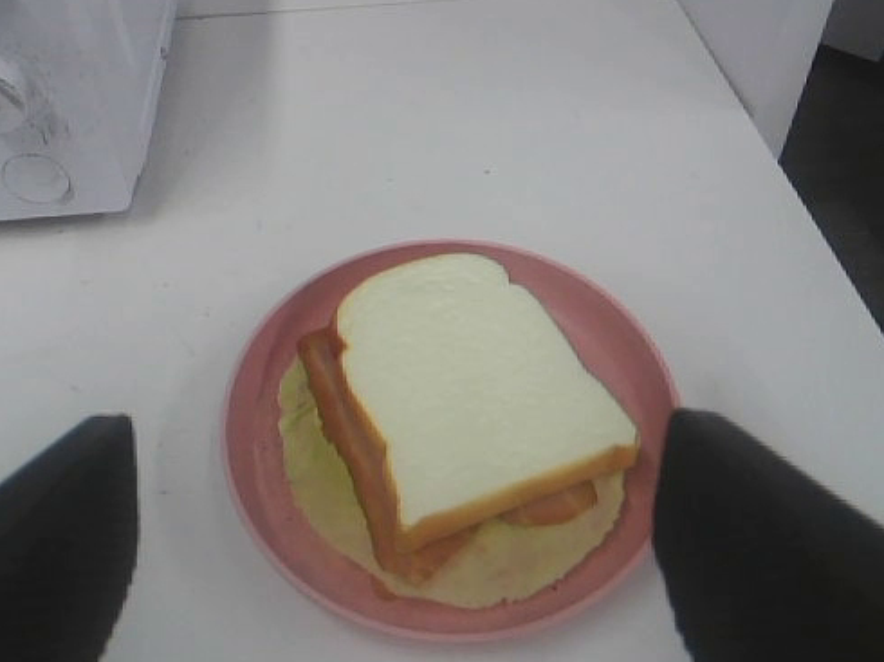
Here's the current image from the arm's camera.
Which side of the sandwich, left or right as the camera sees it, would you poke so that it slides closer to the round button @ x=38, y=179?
Right
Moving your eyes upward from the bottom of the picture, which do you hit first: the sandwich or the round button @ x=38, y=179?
The sandwich
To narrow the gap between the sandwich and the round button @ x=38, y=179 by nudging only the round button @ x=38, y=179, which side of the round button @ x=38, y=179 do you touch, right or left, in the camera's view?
Left
